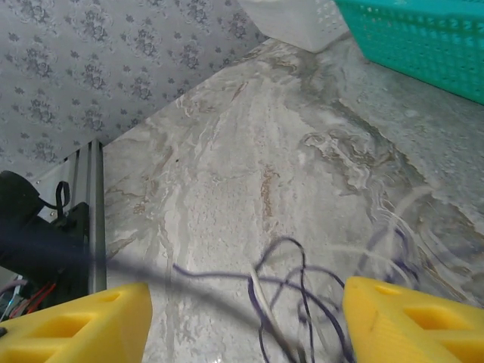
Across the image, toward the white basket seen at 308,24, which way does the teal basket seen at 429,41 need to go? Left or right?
Left.
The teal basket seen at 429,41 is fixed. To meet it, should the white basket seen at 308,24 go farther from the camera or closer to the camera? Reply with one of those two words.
Closer.
